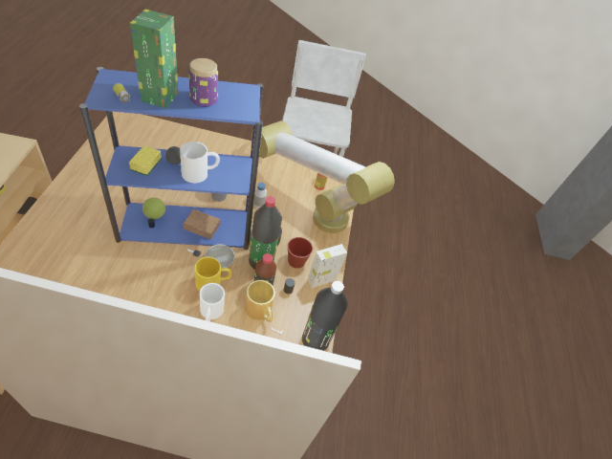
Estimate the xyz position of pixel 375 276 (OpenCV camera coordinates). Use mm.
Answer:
(419, 288, 2688)

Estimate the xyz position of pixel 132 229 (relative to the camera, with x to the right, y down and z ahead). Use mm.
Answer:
(-606, -2, 1503)

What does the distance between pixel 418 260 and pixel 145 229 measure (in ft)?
6.047

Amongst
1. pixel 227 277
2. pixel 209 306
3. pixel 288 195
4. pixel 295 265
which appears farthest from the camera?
pixel 288 195

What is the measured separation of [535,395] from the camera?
237.1 cm

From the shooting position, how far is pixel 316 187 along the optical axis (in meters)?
1.792

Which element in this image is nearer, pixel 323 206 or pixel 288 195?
pixel 323 206

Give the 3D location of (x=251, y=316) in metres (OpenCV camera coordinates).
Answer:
(-0.174, 0.275, 1.370)

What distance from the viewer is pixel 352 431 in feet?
6.837

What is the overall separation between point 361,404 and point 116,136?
1.666 metres

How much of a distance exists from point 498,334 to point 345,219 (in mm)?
1469

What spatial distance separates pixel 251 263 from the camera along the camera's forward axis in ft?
4.879

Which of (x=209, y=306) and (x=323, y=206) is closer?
(x=209, y=306)

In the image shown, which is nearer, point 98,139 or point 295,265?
point 295,265

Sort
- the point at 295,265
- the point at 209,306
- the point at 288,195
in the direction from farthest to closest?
the point at 288,195 > the point at 295,265 > the point at 209,306

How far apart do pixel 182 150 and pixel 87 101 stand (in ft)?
0.954

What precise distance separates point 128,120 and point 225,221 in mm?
710

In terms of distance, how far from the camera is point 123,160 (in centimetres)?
133.7

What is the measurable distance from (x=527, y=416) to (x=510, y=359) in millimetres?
306

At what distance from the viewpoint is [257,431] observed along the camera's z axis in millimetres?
1408

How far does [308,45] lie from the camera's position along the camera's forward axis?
2672 millimetres

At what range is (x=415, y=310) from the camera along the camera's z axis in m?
2.583

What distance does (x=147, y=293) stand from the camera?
4.487 feet
